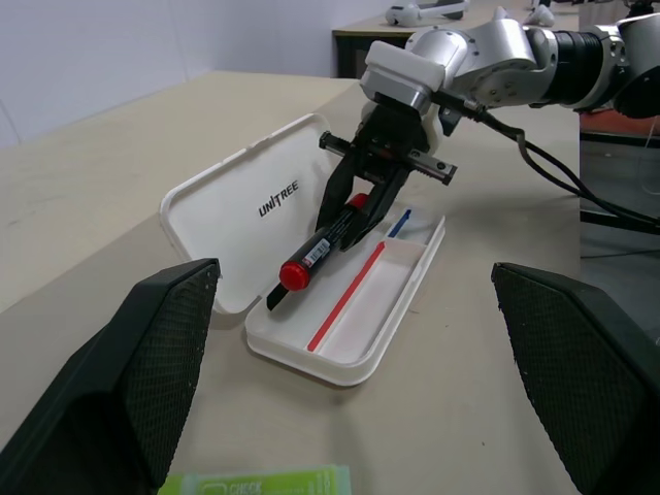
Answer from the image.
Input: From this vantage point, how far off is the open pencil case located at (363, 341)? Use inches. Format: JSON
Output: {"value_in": 10.1}
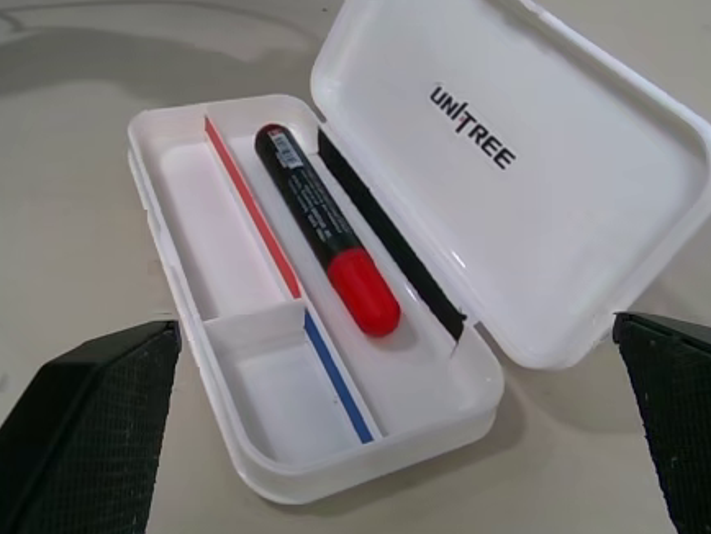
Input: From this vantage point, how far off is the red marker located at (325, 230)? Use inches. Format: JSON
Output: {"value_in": 9.7}
